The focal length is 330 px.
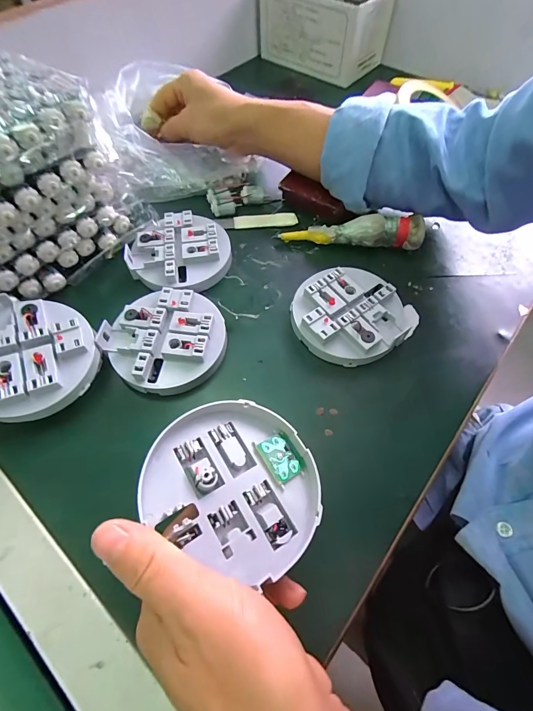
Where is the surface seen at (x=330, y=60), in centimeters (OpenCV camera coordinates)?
(10.0, -46.1, 51.4)

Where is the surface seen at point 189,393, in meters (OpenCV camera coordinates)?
(-0.067, 0.033, 0.287)

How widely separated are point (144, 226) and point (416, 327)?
0.30 meters

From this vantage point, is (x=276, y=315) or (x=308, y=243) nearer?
(x=276, y=315)

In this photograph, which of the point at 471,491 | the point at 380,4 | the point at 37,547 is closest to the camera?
the point at 37,547

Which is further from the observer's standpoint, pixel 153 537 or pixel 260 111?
pixel 260 111

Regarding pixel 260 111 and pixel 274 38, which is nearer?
pixel 260 111

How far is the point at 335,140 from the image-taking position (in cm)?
32.6

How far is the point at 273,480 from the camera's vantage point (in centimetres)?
21.0

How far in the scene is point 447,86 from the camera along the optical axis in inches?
19.73

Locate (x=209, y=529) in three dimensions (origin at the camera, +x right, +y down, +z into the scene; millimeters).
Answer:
(-33, 99, 188)

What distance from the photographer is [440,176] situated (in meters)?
0.30

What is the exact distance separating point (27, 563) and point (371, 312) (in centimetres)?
32.7

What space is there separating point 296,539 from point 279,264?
264 mm

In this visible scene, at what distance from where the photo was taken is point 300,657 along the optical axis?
135mm

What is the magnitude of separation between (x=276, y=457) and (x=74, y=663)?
173 millimetres

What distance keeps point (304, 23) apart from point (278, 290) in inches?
19.64

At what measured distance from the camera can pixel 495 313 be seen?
0.33 metres

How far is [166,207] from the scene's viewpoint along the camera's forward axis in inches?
16.12

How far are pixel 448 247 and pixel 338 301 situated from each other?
0.550 ft

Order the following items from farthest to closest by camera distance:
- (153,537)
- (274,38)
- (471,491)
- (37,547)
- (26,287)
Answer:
(274,38) > (26,287) > (471,491) > (37,547) > (153,537)

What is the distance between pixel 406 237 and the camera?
0.35 m

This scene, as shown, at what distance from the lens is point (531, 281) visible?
1.111 ft
